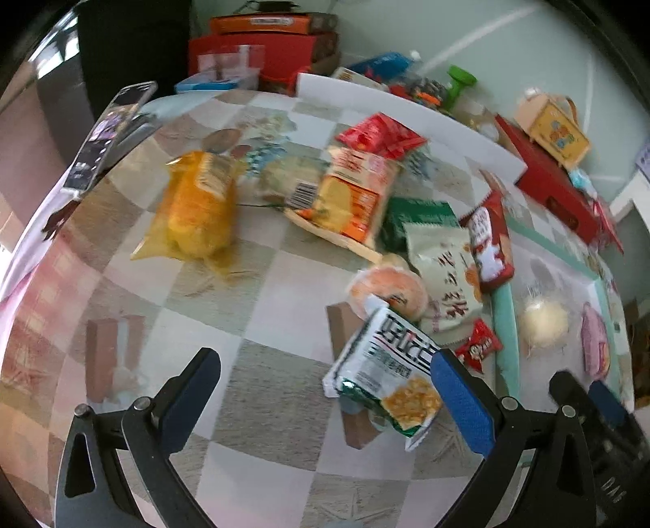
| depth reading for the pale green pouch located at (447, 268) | 16cm |
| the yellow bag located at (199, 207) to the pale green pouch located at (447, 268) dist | 17cm |
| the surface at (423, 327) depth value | 15cm |
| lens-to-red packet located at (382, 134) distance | 20cm |
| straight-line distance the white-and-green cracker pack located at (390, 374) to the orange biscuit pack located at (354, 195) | 11cm |
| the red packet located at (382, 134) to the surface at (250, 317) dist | 19cm |
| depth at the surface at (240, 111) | 25cm |
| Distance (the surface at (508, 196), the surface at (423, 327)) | 28cm |
